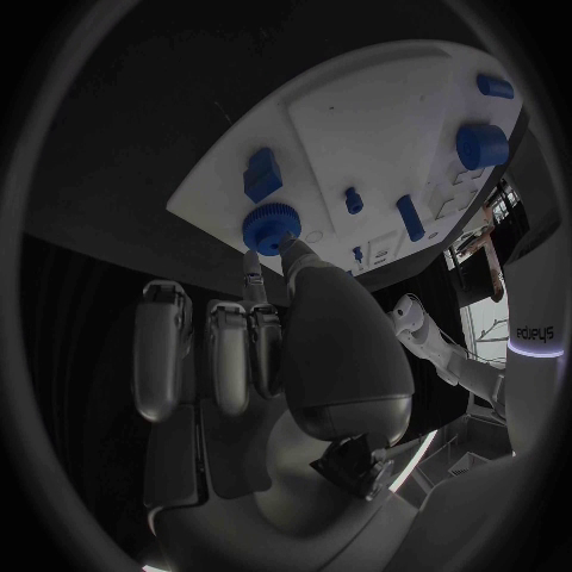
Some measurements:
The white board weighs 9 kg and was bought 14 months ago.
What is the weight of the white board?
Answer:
9 kg
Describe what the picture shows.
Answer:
A dark fisheye view shows a robot hand pinching a round blue toothed part on a white board with other blue parts, with another robot hand and a white robot body to the right.
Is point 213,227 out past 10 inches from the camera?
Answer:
no
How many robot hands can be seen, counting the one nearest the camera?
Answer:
Two hands
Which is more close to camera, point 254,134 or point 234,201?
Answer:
Point 254,134, by the look of it.
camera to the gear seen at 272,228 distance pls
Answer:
That's 6 inches.
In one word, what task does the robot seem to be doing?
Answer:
Assembly
